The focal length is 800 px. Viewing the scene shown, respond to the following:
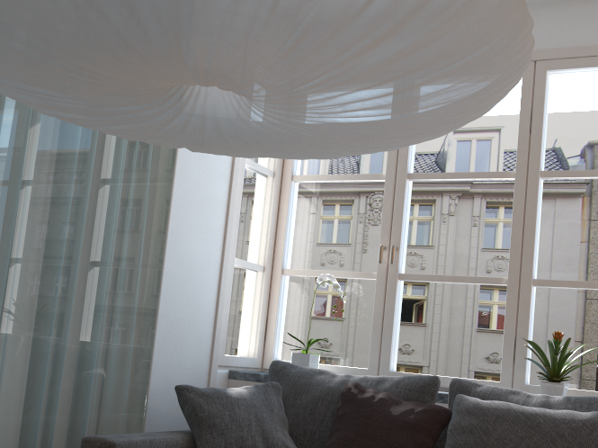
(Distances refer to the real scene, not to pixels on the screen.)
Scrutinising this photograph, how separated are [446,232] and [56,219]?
200 feet

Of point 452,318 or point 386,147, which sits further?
point 452,318

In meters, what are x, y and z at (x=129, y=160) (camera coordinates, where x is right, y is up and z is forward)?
(-0.71, 0.26, 3.40)

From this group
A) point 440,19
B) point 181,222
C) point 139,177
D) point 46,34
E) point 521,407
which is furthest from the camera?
point 181,222

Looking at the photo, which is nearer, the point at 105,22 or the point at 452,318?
the point at 105,22

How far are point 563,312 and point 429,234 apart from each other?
40.4ft

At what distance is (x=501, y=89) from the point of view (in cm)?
180

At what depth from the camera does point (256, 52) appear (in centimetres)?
151

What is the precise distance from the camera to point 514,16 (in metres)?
1.54

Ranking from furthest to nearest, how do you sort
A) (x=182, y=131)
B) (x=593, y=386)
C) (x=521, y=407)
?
(x=593, y=386), (x=521, y=407), (x=182, y=131)

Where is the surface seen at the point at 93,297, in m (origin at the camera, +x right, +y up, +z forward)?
(-0.82, -0.29, 3.21)

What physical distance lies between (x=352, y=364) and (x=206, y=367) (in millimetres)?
61341

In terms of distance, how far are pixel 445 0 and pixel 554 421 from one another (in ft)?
6.38

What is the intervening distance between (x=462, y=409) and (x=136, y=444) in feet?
4.07

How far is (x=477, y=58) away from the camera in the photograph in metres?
1.60

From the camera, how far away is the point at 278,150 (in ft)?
7.06

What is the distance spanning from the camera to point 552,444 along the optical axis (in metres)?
2.78

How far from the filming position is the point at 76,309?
10.3 feet

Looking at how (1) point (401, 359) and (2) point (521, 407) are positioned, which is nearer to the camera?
(2) point (521, 407)

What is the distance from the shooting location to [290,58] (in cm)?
152

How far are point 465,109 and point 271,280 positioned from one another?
8.90ft

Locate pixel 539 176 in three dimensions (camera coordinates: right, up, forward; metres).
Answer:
(1.16, 0.23, 3.83)

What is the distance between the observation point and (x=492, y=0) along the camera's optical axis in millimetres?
1469
